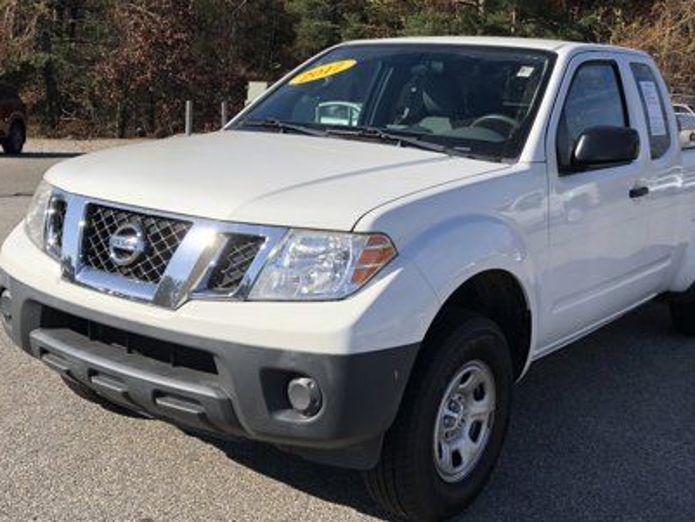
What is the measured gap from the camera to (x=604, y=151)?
3934 millimetres

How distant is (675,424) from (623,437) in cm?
40

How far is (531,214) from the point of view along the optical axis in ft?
12.3

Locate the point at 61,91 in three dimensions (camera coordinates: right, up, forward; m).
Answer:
(-10.03, 5.97, 32.24)

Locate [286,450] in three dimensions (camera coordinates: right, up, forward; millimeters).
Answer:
(-203, -636, 3126)

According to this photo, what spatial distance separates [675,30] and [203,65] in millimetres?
15999

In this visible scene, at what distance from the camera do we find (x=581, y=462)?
160 inches

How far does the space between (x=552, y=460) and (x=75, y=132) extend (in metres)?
29.7

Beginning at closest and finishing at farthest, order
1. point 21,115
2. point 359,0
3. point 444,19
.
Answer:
1. point 21,115
2. point 444,19
3. point 359,0

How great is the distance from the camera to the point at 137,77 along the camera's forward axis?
101 feet

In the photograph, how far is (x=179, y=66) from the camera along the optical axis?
31.3m

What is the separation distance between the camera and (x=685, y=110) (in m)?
21.5

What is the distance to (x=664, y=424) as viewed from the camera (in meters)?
4.60

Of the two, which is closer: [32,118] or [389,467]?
[389,467]

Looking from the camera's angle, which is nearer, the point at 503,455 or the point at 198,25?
the point at 503,455

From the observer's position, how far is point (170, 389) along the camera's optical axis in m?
3.06

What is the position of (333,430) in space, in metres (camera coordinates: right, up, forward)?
(-0.04, -0.54, 2.96)

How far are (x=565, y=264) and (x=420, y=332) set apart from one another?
1251 mm

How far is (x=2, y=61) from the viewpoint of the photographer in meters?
31.4

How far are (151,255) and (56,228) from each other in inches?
24.7

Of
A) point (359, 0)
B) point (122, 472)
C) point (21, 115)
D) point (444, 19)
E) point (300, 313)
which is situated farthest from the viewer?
point (359, 0)

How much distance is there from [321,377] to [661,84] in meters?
3.60

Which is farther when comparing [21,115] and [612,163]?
[21,115]
